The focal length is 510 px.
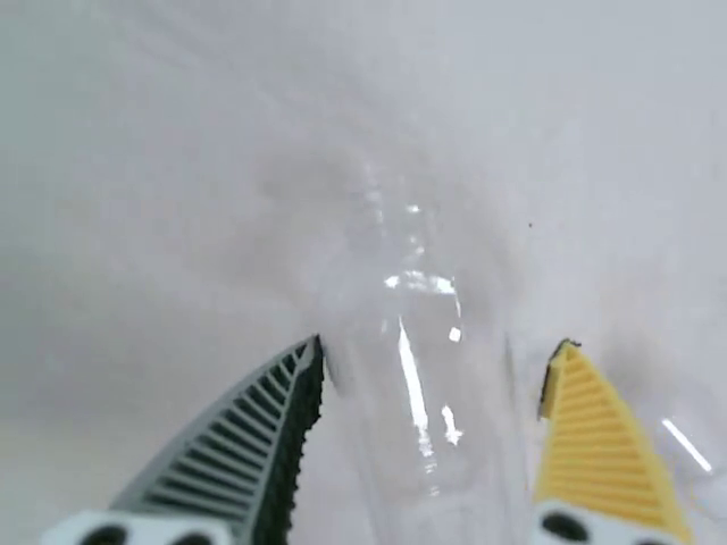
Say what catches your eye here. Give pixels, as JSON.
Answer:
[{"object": "clear bottle", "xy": [420, 432]}]

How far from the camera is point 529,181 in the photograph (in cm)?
11.6

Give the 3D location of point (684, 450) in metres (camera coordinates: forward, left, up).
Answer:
(0.143, -0.089, -0.049)

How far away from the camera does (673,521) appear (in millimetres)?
77

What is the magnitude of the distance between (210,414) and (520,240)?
7.8 centimetres

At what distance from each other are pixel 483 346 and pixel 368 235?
40 mm

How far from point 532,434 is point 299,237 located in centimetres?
8.0

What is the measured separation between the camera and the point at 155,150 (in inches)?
4.51

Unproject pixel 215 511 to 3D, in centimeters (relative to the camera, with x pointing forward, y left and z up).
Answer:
(7.8, 2.3, -3.6)

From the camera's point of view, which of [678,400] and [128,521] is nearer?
[128,521]

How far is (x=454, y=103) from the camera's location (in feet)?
0.36

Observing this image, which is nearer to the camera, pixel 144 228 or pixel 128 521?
pixel 128 521

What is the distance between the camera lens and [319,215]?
0.12 meters

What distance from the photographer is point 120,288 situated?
128mm

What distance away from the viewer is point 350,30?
105 millimetres

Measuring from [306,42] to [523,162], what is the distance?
0.05 meters

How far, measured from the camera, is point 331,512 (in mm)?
154
